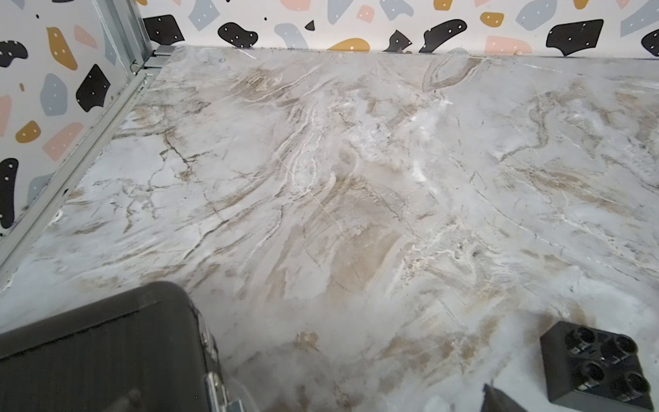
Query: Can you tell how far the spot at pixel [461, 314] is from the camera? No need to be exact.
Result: 8 in
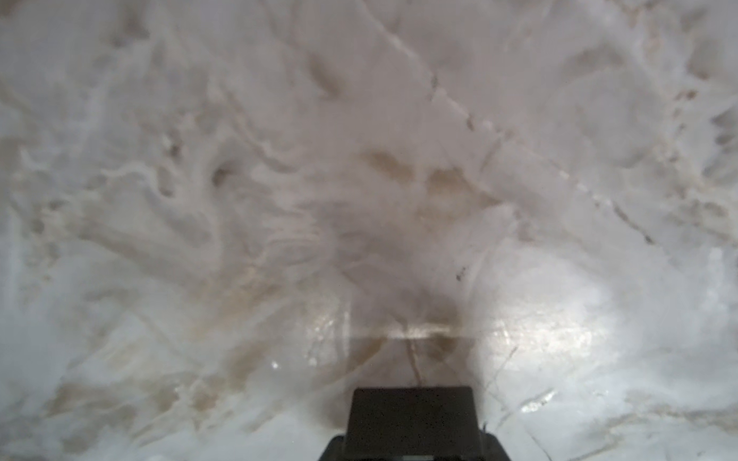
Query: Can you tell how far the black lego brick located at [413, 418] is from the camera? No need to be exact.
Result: 3 in
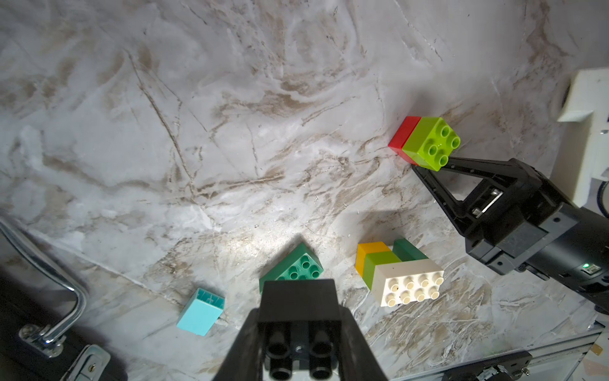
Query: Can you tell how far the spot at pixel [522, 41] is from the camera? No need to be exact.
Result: 8 in
